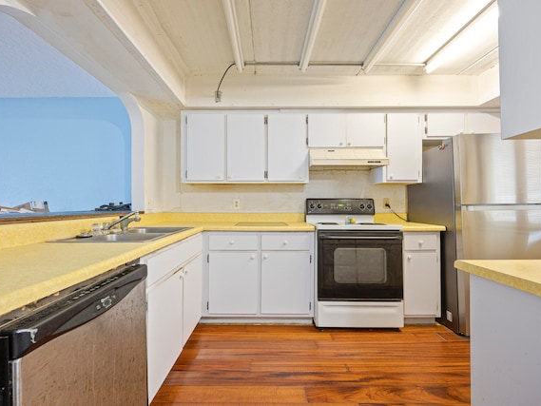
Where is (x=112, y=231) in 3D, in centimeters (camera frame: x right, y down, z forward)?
(-115, 21, 204)

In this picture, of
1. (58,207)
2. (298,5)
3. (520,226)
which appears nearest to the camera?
(298,5)

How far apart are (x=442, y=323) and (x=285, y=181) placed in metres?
1.94

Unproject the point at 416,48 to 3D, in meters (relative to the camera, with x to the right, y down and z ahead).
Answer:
(1.24, -1.32, 2.47)

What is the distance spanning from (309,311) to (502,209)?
1.79 m

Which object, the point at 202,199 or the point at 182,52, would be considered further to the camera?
the point at 202,199

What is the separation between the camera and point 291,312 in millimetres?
2561

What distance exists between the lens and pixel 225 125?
2878 millimetres

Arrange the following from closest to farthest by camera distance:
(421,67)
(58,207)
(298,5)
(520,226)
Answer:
(298,5) < (520,226) < (421,67) < (58,207)

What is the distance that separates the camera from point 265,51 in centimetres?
248

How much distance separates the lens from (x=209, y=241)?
2.55 m

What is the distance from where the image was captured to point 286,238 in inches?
101

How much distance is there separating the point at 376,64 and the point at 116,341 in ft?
9.74

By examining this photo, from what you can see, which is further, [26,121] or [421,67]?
[26,121]

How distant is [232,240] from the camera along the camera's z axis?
257 centimetres

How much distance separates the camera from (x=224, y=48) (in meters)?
2.48

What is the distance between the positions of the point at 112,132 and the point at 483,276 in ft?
12.5

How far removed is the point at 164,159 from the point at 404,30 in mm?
2563

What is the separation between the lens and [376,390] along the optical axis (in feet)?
5.61

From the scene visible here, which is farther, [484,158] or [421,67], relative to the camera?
[421,67]

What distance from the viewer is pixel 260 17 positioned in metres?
2.03

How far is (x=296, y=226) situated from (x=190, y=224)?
1.01 m

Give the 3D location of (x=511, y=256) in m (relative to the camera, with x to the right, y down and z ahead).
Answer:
(1.95, 0.43, 2.38)
